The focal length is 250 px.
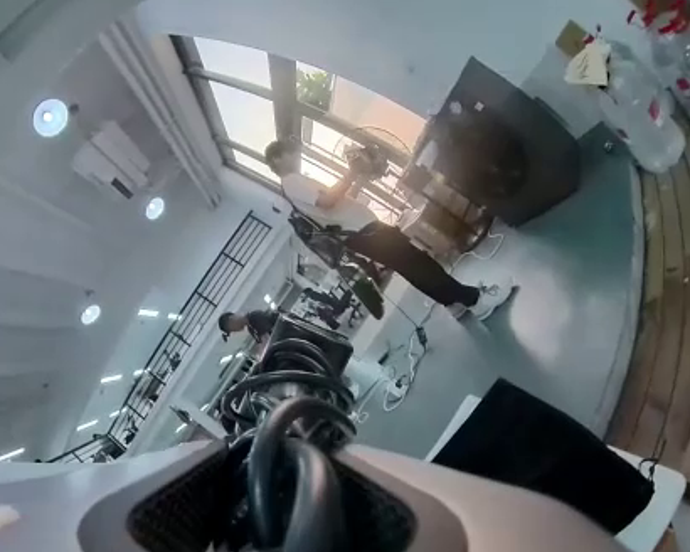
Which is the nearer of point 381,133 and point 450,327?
point 450,327

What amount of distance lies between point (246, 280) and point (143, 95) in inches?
173.56

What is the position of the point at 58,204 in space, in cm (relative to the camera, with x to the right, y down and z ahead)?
(-515.6, -165.8, 283.9)

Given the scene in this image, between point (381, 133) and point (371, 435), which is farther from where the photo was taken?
point (381, 133)

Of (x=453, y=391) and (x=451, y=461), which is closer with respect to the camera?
(x=451, y=461)

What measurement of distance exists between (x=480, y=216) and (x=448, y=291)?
1273 mm

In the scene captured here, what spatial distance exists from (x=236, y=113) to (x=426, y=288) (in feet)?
14.831

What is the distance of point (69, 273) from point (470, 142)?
7.112 metres

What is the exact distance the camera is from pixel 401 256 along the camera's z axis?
1515mm

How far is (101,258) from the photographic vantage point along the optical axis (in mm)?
4349

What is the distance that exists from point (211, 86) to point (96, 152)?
7.559 ft

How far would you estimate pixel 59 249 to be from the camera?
125.72 inches

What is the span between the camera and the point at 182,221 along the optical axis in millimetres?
6063

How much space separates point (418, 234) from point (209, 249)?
5557mm

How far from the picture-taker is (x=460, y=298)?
5.259ft

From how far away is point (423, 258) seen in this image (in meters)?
1.536

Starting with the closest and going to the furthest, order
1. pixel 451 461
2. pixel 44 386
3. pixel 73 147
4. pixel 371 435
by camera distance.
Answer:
pixel 451 461 < pixel 371 435 < pixel 73 147 < pixel 44 386

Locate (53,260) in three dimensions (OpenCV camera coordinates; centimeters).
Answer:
(-585.5, -62.3, 309.3)

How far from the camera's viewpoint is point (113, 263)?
4749 mm

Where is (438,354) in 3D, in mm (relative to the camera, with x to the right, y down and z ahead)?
(641, 502, 1684)

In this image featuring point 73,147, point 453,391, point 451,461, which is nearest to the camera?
point 451,461

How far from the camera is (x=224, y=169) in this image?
5740 mm

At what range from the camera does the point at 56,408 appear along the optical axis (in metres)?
3.725
